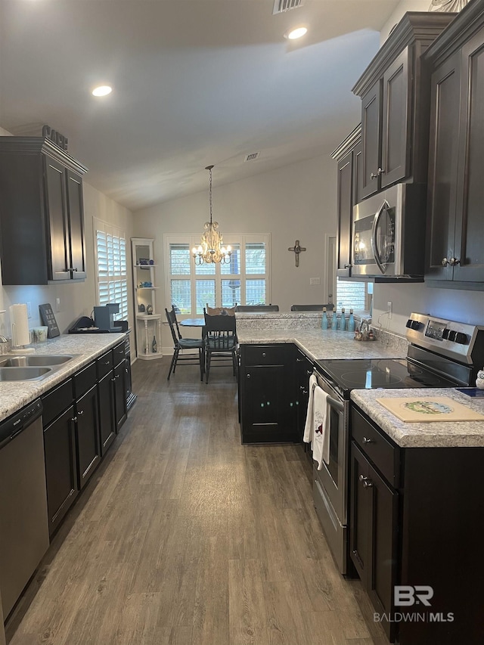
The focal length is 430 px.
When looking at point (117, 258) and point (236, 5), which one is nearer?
point (236, 5)

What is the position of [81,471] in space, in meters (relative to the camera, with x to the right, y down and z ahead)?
(-1.04, 0.97, 2.79)

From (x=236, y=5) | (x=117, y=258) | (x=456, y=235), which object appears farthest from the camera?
(x=117, y=258)

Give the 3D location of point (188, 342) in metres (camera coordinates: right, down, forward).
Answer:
(-0.77, 0.29, 6.25)

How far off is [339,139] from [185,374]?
420cm

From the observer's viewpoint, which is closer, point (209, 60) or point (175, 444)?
point (209, 60)

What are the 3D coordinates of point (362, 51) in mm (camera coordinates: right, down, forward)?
(988, -2218, 3529)

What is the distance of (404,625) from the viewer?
1.49 m

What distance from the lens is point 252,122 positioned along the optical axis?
176 inches

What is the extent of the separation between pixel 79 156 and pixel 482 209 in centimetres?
378

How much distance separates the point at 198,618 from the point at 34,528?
875 mm

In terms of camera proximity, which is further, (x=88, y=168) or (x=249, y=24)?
(x=88, y=168)

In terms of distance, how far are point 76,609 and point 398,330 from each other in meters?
2.52

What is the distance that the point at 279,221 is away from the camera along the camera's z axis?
25.4 feet

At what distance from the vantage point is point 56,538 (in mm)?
2457

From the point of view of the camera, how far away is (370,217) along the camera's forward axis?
2.45 meters

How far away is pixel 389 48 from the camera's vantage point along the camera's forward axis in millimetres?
2199

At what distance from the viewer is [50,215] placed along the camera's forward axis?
3.21 meters

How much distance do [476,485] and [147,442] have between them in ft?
9.61

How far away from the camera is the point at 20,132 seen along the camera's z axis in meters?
3.33

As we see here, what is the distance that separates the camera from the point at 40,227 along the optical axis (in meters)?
3.12

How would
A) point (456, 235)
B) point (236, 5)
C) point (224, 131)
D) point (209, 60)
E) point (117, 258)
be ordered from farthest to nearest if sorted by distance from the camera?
1. point (117, 258)
2. point (224, 131)
3. point (209, 60)
4. point (236, 5)
5. point (456, 235)

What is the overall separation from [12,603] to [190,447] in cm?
197
